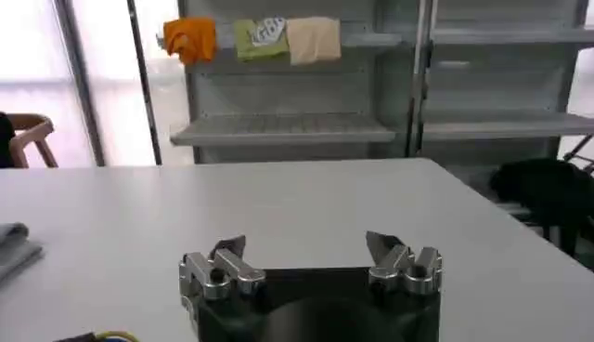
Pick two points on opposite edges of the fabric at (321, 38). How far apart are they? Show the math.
True span: about 18.9 cm
Endpoints: (288, 42), (340, 37)
Apparent span = sqrt((340 - 288)^2 + (42 - 37)^2) = 52 px
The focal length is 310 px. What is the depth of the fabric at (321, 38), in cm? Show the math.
Distance = focal length * true span / apparent span = 310 * 18.9 / 52 = 112.7 cm
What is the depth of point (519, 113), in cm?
153.4
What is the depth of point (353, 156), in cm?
161.6
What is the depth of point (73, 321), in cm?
28.2
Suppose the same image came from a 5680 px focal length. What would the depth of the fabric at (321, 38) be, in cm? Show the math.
Distance = focal length * true span / apparent span = 5680 * 18.9 / 52 = 2064.5 cm
